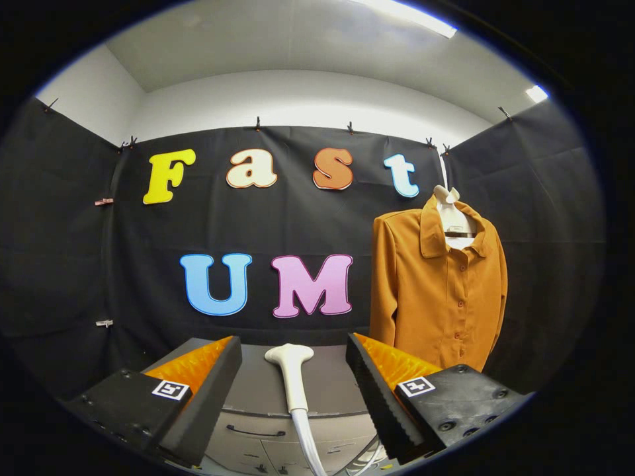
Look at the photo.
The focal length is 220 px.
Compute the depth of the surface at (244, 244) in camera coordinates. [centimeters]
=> That's 89.2 centimeters.
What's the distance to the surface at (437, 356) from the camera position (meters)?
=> Estimated at 0.384 meters.
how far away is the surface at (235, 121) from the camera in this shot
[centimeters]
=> Roughly 96.6 centimeters.
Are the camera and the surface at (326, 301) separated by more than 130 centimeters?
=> No
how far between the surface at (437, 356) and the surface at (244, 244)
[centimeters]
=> About 84.5 centimeters.
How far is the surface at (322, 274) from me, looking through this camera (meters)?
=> I'd say 0.942 meters.
